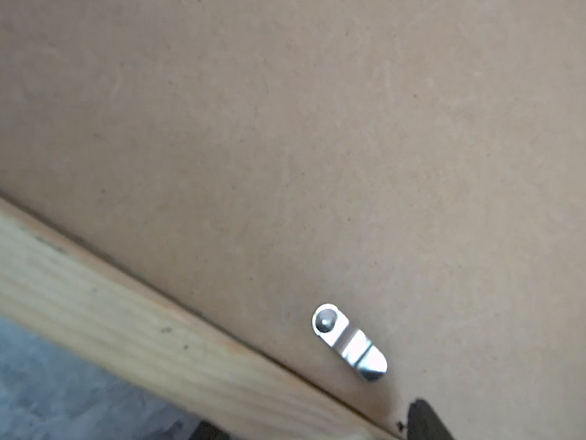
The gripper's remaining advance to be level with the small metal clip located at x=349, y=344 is 1.2 cm.
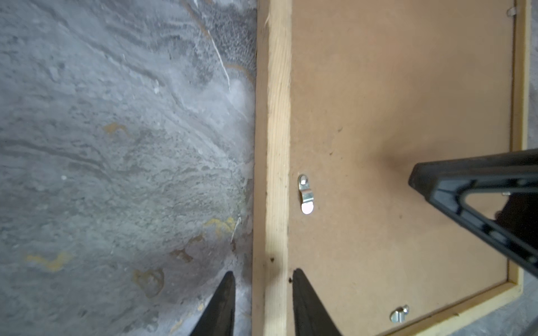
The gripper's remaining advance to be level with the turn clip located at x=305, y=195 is 4.1 cm.
